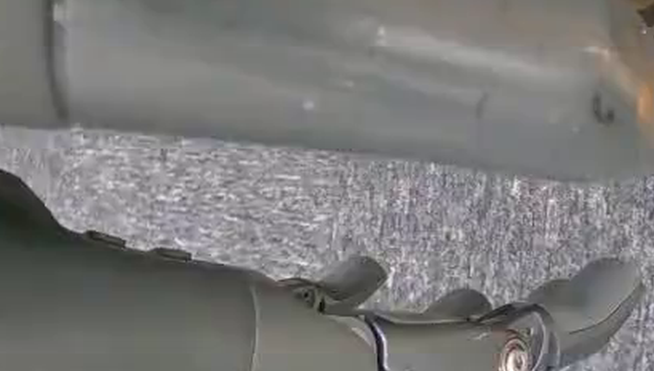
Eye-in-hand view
**Question:** pixel (277,267) further than 140 centimetres from cam
**Answer:** No.

**Question:** From the camera, how far is pixel (522,202)?
**Answer:** Looks like 66.7 centimetres.

**Question:** How much distance lies between pixel (613,199) and pixel (522,202), point to point?
**Answer:** Close to 9.1 centimetres.

**Question:** Less than 71 centimetres between the lens and pixel (101,152)?
**Answer:** No.

**Question:** How far from the camera would you say pixel (613,199) is?
**Answer:** Depth: 61.2 centimetres.

**Question:** How far away from the viewer does pixel (621,203) sit?
**Answer:** Close to 60.8 centimetres.

